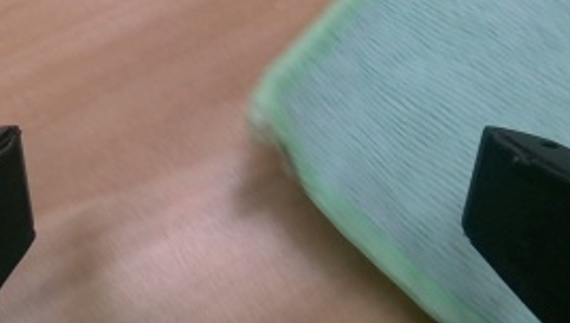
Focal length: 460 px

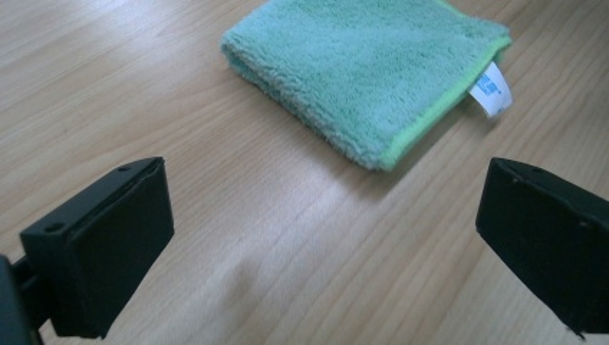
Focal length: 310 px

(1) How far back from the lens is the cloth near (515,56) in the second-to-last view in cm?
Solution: 14.6 centimeters
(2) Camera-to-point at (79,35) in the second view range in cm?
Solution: 21.1 centimeters
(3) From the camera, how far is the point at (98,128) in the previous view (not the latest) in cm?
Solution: 12.0 centimeters
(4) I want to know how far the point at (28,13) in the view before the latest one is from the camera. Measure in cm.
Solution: 13.2 centimeters
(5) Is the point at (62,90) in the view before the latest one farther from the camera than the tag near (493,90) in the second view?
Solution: No
